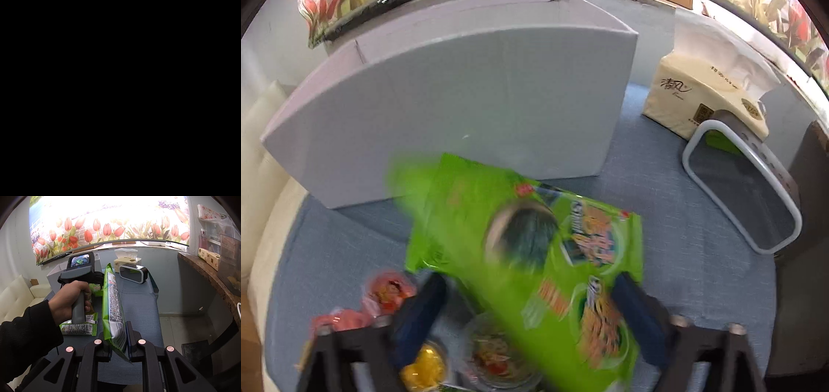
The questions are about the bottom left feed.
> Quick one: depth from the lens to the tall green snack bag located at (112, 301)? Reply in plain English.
The camera sees the tall green snack bag located at (112, 301) at a depth of 88 mm.
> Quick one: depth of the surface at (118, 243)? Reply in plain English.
The camera sees the surface at (118, 243) at a depth of 724 mm.
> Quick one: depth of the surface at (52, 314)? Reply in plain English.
The camera sees the surface at (52, 314) at a depth of 132 mm.
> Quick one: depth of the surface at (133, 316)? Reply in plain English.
The camera sees the surface at (133, 316) at a depth of 272 mm.
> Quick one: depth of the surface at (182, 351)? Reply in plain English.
The camera sees the surface at (182, 351) at a depth of 612 mm.
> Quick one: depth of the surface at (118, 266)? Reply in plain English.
The camera sees the surface at (118, 266) at a depth of 487 mm.
